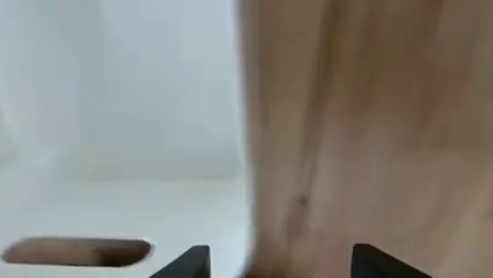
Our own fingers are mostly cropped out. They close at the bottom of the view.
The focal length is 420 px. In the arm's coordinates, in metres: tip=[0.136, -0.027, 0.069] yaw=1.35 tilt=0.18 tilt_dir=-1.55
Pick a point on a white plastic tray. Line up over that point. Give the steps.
White plastic tray: pixel (51, 70)
Spot straight below the gripper: (305, 159)
Gap right in the image ≈ -0.119 m
Gap up in the image ≈ 0.038 m
Image right, in the arm's axes = (cos(yaw), sin(yaw)) = (cos(1.35), sin(1.35)) = (0.219, 0.976)
Image up, in the arm's axes = (-sin(yaw), cos(yaw)) = (-0.976, 0.219)
Move = gap right × image right + gap up × image up = -0.119 × (0.219, 0.976) + 0.038 × (-0.976, 0.219) = (-0.063, -0.108) m
Target = tip + move = (0.136, -0.027) + (-0.063, -0.108) = (0.073, -0.135) m
Length of the move = √((-0.063)² + (-0.108)²) = 0.125 m
Already lined up (within 0.02 m)? 0.125 ≥ 0.02, so no
